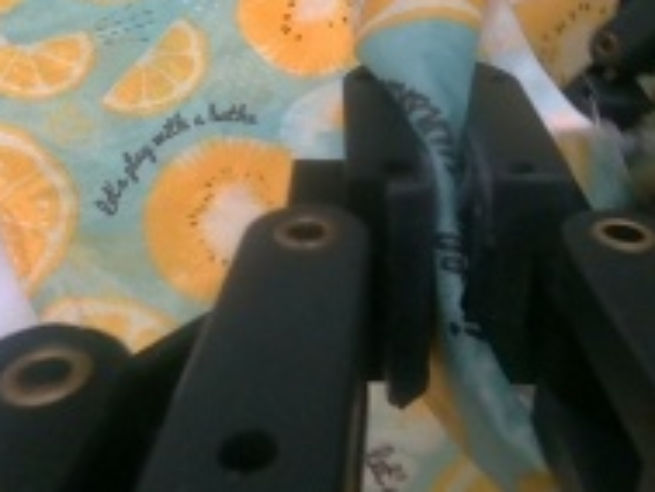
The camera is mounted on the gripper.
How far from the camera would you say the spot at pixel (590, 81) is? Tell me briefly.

The spot at pixel (590, 81) sits about 6.8 in away.

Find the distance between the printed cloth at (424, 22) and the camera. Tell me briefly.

Roughly 4.2 in from the viewpoint.

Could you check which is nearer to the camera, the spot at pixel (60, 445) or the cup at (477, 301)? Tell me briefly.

I can't find the cup in this picture.

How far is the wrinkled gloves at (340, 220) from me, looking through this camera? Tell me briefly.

No wrinkled gloves in view, so I can't say.

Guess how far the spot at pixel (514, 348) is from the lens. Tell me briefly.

Looks like 3.6 in.

